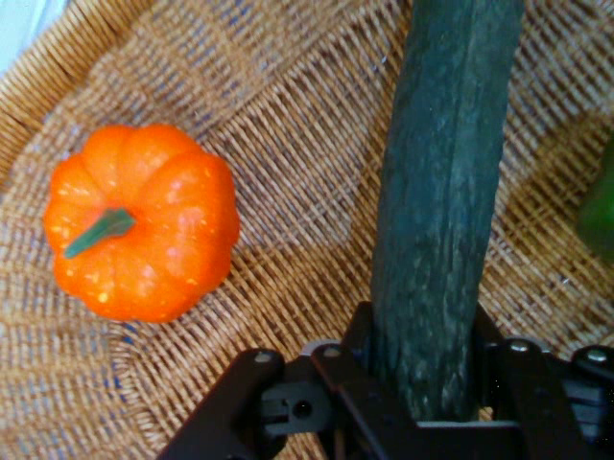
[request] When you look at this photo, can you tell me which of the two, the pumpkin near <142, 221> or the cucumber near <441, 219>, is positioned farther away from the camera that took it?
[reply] pumpkin
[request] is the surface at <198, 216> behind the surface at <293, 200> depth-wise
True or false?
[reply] False.
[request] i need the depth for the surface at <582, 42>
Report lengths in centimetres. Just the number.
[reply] 23.9
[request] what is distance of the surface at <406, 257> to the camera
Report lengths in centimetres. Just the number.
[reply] 15.2
